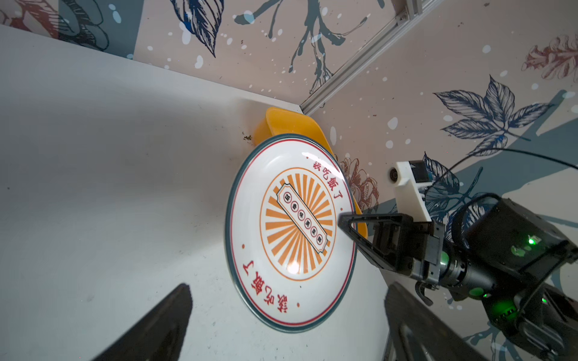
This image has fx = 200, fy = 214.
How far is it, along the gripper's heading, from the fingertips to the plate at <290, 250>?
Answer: 91 mm.
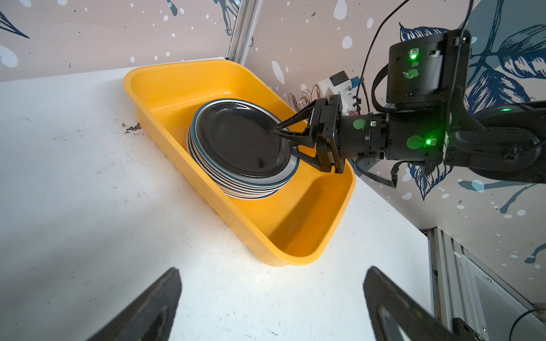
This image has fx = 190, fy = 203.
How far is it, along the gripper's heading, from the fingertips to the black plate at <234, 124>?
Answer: 254 mm.
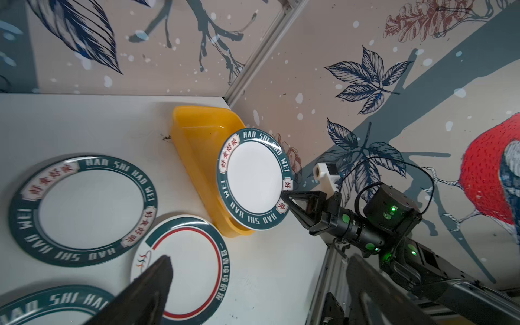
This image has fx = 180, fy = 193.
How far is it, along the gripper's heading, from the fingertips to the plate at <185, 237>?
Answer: 206 mm.
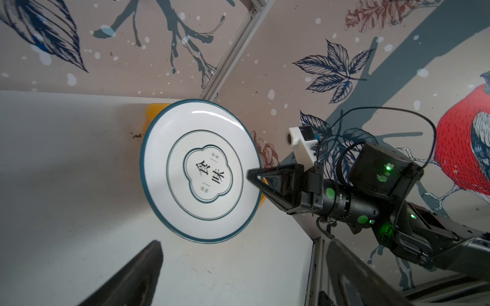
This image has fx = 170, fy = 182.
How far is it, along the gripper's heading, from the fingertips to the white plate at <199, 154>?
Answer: 148 mm.
